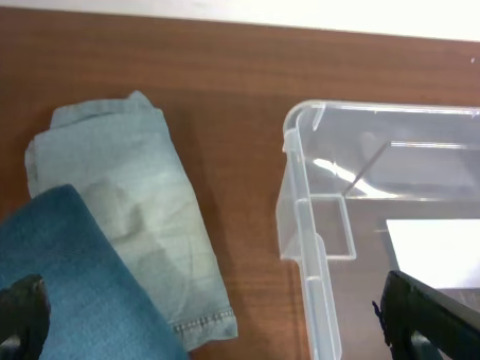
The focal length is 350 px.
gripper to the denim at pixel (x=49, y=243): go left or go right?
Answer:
left
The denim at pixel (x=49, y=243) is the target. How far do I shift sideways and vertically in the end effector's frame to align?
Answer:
left 11.8 centimetres; down 8.0 centimetres
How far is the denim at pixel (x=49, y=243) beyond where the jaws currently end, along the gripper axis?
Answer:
12.3 centimetres
